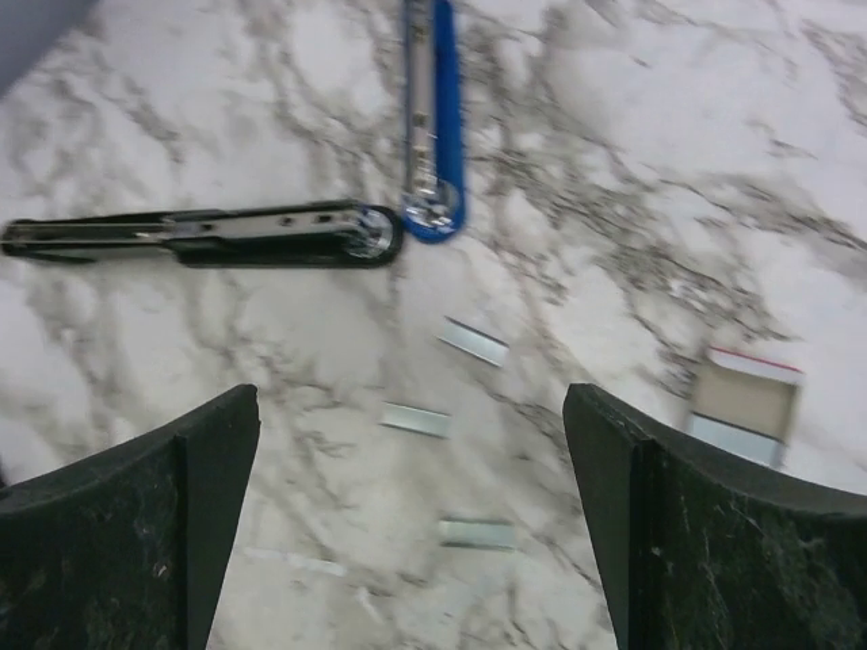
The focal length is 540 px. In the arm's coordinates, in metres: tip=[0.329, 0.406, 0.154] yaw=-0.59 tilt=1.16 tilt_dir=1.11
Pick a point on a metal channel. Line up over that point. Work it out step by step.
Metal channel: at (428, 423)
Spot straight below the gripper: (495, 427)
Error right in the picture ≈ -0.036 m
Error up in the picture ≈ 0.003 m
Picture right, in the arm's axes = (cos(yaw), sin(yaw)) = (cos(-0.59), sin(-0.59)) = (0.831, -0.556)
Picture up, in the arm's axes = (-sin(yaw), cos(yaw)) = (0.556, 0.831)
Move = error right · picture right + error up · picture up = -0.036 · (0.831, -0.556) + 0.003 · (0.556, 0.831) = (-0.028, 0.023) m
Target = tip + move = (0.329, 0.406) + (-0.028, 0.023) = (0.301, 0.429) m
Distance to move = √((-0.028)² + 0.023²) = 0.036 m
Lined up already (within 0.02 m)? 0.036 ≥ 0.02, so no
